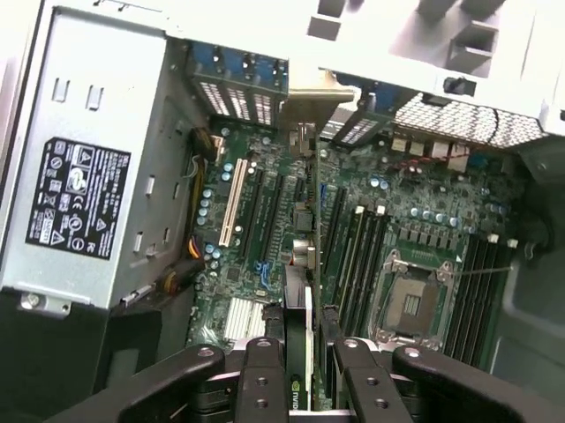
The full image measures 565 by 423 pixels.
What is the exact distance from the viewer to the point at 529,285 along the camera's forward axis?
327 millimetres

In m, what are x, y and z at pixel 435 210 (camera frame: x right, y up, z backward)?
(0.155, 0.006, -0.350)

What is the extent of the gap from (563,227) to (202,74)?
32.5 cm

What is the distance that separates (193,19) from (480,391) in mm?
214

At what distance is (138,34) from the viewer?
0.200 meters

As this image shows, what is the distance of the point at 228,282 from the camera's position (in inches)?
13.56

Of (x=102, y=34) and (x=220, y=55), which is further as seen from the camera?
(x=220, y=55)

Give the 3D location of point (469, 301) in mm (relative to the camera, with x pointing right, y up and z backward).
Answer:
(188, -86, -345)

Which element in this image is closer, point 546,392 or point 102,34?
point 102,34

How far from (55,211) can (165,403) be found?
16.0 centimetres

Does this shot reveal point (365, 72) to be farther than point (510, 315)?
No

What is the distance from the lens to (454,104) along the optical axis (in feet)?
0.796

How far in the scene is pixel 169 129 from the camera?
0.239 metres

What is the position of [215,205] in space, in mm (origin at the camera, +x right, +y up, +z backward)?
(-65, 10, -343)

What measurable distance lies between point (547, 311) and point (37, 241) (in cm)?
39.3

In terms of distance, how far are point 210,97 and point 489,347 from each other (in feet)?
1.188

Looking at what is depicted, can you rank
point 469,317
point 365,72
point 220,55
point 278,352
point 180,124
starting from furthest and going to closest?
point 469,317 > point 180,124 > point 220,55 > point 365,72 > point 278,352

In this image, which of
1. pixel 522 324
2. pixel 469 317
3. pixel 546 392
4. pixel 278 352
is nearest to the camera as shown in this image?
pixel 278 352

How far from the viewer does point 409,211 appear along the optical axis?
1.143ft

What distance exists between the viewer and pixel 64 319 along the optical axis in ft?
0.656

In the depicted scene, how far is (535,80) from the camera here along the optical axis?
36.9cm

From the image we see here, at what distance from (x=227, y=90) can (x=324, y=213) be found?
152 mm

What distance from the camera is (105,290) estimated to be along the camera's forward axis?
201 millimetres
